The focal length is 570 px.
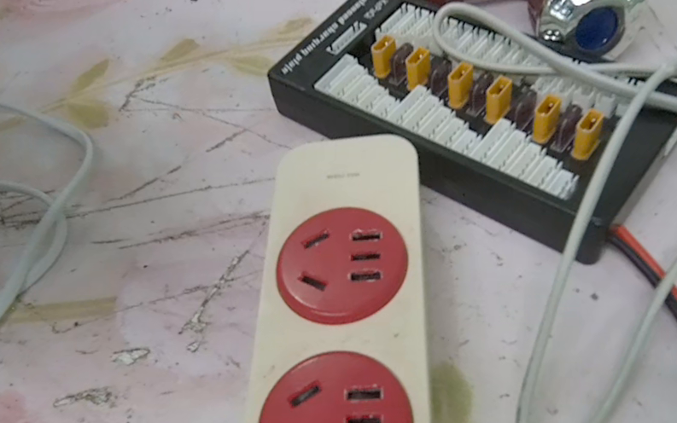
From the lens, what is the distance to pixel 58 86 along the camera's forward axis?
29.7 centimetres

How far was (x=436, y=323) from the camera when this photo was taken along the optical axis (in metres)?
0.18

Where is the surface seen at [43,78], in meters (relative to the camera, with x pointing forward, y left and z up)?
(0.305, 0.147, 0.059)

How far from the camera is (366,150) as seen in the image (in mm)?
188

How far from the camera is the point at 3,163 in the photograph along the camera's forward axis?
0.873 feet

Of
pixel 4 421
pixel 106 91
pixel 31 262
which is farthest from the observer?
pixel 106 91

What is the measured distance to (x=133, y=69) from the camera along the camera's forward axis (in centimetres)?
29.5

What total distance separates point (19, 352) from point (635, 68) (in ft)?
0.75

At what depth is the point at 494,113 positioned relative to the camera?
21.0cm

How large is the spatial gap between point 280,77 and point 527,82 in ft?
0.31

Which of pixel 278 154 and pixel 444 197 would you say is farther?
pixel 278 154

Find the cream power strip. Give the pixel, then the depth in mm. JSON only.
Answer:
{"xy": [335, 176], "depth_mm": 183}

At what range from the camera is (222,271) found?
205 millimetres

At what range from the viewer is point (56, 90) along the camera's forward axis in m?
0.29

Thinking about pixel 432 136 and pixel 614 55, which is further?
pixel 614 55

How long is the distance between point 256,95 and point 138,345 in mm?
120

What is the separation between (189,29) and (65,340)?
6.66 inches

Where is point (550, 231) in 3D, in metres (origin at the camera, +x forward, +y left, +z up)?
(0.181, -0.067, -0.007)
